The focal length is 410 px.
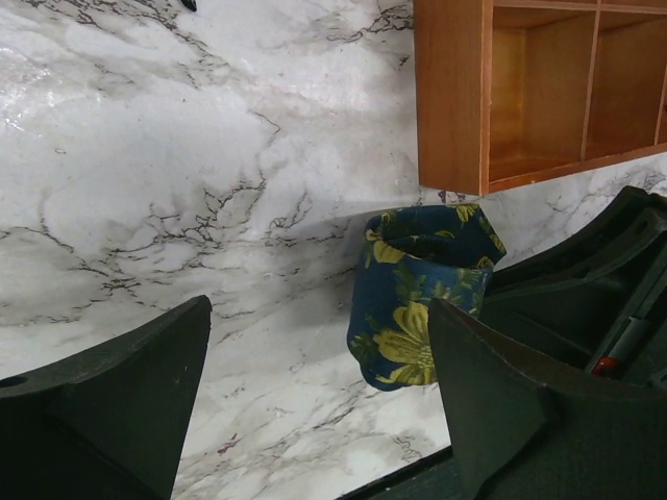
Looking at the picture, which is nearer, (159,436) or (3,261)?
(159,436)

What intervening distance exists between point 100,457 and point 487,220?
25.2cm

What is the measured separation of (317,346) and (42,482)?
0.183 m

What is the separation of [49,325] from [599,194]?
0.403 m

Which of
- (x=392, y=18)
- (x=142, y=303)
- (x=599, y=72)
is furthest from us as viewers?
(x=599, y=72)

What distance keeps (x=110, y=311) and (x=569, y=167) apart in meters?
0.261

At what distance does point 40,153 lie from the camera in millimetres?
158

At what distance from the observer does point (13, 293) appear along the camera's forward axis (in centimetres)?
16.5

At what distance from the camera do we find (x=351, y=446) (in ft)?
0.924

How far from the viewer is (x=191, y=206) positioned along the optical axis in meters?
0.190

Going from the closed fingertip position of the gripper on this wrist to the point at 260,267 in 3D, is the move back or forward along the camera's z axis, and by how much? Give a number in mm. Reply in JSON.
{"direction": "forward", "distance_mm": 66}

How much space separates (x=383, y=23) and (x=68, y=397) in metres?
0.218

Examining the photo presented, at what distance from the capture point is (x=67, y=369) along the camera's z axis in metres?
0.083

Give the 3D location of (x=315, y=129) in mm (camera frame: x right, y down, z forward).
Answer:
(-11, -65, 211)

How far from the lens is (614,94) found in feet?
0.956

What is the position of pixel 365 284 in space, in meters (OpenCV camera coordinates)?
(0.013, 0.014, 0.193)

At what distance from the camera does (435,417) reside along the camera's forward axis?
1.042 feet

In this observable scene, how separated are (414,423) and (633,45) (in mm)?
307

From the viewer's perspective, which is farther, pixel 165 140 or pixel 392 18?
pixel 392 18

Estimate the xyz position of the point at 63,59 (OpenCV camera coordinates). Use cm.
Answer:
(-10.5, -7.5, 15.4)

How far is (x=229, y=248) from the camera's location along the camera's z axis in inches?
8.04

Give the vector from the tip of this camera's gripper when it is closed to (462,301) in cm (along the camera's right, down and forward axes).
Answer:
(6.4, 0.2, 3.7)

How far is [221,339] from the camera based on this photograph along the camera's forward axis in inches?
8.44

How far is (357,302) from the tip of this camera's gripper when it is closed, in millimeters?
51

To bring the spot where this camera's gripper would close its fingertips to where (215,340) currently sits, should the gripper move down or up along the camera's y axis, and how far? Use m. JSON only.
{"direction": "down", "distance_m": 0.026}

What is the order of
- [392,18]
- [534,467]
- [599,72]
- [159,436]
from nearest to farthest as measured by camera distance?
1. [534,467]
2. [159,436]
3. [392,18]
4. [599,72]

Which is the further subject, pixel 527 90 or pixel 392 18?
pixel 527 90
